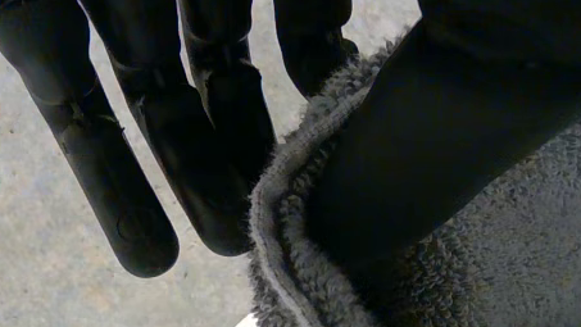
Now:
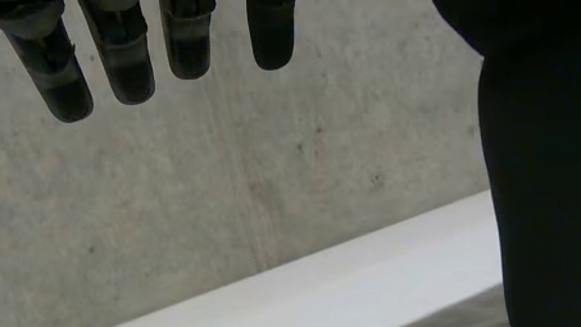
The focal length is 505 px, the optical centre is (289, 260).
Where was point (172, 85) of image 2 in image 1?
hidden
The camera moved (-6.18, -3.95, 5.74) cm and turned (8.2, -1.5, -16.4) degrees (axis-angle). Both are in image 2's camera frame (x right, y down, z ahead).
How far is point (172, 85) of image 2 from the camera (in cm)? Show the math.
In image 1: hidden, so can't triangulate
Depth: about 60.9 cm
